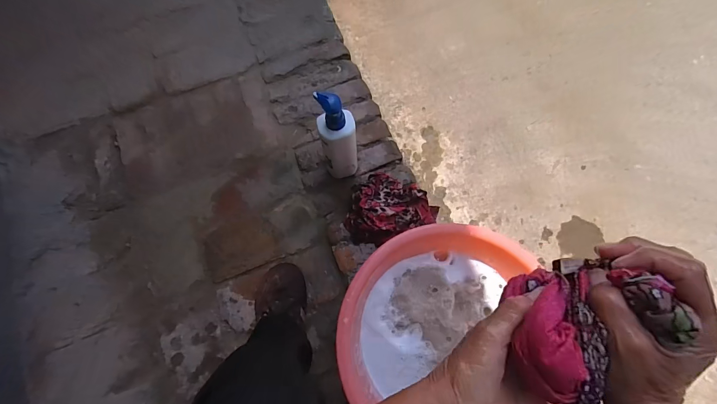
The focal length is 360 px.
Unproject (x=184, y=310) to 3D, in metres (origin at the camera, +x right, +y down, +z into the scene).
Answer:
(-0.343, 0.213, 0.704)

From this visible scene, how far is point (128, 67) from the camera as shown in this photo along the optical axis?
2.865 ft

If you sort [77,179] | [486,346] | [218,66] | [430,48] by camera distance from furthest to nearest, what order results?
1. [430,48]
2. [218,66]
3. [77,179]
4. [486,346]

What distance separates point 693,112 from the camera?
0.916 meters

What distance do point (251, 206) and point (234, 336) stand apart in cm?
26.5

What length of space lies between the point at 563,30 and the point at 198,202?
1.066m

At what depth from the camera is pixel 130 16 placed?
899mm

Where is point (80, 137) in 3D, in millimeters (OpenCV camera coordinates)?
(-644, -150, 825)

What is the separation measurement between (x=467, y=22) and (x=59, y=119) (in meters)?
1.075

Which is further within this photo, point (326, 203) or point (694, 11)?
point (694, 11)

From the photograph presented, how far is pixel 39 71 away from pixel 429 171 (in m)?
0.955

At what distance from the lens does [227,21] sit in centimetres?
92.4

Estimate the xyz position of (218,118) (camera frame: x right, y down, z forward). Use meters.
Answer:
(-0.332, -0.198, 0.847)

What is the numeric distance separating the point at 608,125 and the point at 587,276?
0.855 meters

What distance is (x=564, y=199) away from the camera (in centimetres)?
85.6

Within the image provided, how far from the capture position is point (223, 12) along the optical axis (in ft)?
3.062

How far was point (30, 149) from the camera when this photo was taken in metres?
0.818

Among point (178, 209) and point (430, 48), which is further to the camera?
point (430, 48)

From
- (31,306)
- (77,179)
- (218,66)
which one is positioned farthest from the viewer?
(218,66)

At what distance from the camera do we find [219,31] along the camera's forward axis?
0.919 metres

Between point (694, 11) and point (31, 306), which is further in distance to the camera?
point (694, 11)

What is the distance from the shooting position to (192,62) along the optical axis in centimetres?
89.1

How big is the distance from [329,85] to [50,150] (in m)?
0.659
